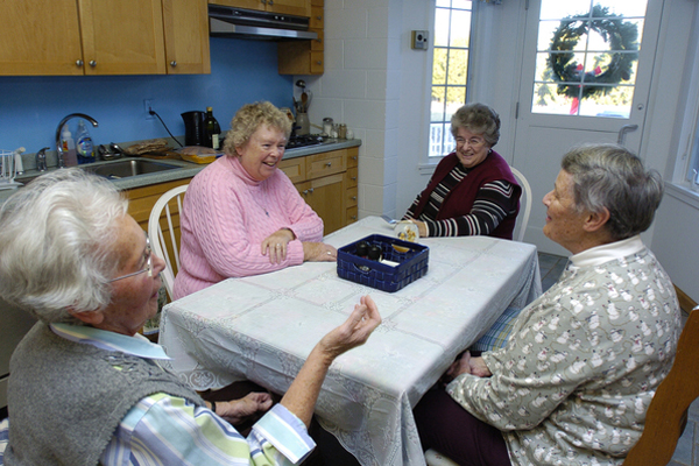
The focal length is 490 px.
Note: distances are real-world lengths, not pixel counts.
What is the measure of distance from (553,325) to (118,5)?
8.43ft

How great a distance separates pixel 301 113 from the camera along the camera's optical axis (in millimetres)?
4004

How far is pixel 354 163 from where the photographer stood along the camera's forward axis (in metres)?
3.86

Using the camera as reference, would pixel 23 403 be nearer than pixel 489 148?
Yes

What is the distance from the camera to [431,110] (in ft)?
13.0

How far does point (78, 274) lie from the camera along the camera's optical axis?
31.2 inches

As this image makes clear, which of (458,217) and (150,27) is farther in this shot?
(150,27)

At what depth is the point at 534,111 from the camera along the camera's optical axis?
396 cm

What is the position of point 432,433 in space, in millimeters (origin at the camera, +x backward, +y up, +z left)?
(-1279, -521, -216)

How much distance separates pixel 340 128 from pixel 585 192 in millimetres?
2883

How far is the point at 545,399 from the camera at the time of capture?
3.54 ft

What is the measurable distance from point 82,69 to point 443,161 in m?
1.86

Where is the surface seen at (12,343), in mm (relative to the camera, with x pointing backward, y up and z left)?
(-2205, -492, 1507)

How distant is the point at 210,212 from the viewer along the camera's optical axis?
1.71m

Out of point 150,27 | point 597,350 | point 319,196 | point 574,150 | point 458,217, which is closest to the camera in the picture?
point 597,350

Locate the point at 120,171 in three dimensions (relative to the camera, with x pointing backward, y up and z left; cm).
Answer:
(-290, 36, 134)

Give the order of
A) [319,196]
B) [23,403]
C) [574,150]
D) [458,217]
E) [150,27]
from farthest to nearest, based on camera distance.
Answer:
1. [319,196]
2. [150,27]
3. [458,217]
4. [574,150]
5. [23,403]

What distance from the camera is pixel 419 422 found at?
4.26 feet

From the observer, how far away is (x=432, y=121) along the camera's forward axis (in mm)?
4008

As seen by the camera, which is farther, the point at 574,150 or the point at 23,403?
the point at 574,150

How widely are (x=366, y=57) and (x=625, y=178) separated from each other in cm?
283

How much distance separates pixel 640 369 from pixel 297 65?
342cm

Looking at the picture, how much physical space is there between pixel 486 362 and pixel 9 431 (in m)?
1.11
